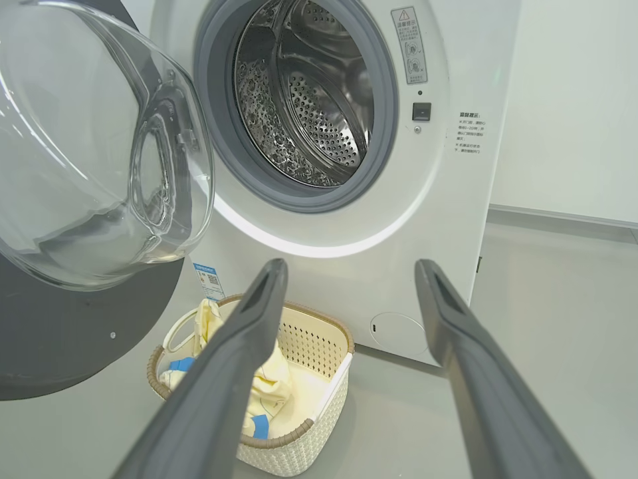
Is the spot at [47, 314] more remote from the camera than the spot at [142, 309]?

no

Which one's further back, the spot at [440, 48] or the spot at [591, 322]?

the spot at [591, 322]

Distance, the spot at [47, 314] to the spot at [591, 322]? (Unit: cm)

90.6 centimeters

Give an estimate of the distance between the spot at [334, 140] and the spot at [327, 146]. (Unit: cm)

2.3 centimeters

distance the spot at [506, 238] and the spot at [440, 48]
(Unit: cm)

79.3 centimeters

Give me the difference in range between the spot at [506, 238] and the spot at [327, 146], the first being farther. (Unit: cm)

14.1 centimeters

